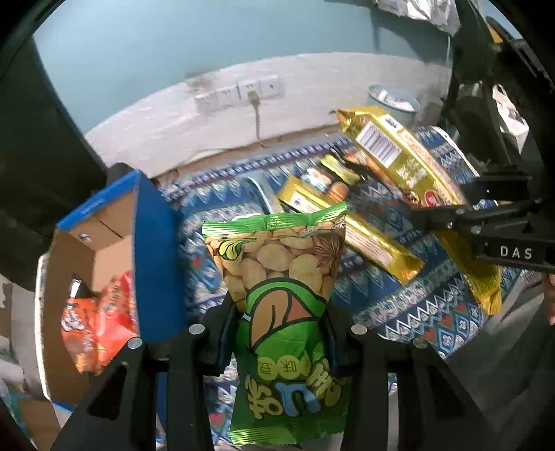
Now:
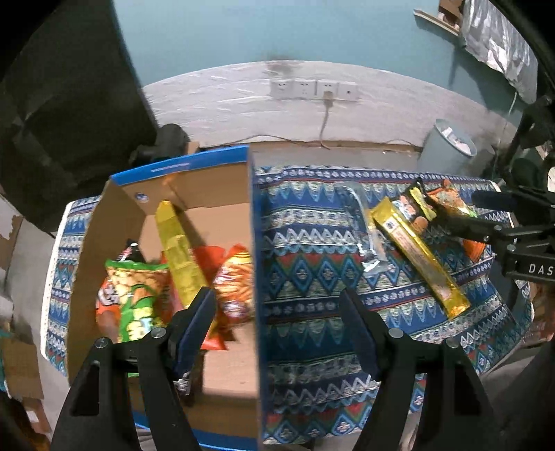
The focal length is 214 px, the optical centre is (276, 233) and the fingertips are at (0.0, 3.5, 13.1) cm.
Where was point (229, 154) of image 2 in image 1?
[126, 185]
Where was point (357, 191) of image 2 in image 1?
[259, 179]
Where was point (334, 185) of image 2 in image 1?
[238, 179]
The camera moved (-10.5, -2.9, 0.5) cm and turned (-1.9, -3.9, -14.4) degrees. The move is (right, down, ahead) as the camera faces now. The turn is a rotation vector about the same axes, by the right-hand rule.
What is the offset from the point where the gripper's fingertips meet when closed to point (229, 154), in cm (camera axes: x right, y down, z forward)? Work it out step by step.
Same point in image 1: (126, 185)
Lens distortion: too large to triangulate
Depth by eye ≈ 23.9 cm
Right of the camera ≈ -5.6 cm
Down from the camera ≈ -9.5 cm
Offset = (right, down, depth) - fingertips = (-5.6, -9.5, 23.9) - (0.0, 3.5, 13.1) = (-5.6, -13.0, 10.8) cm
Between the fingers? no
